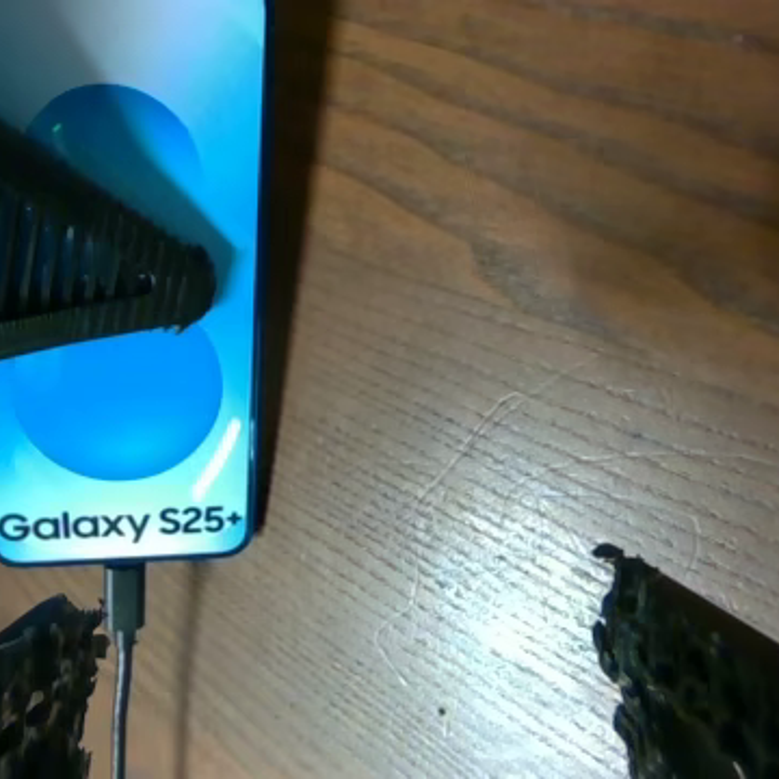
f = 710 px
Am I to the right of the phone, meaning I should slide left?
Yes.

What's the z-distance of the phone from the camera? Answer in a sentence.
Looking through the camera, the phone is about 18.5 cm away.

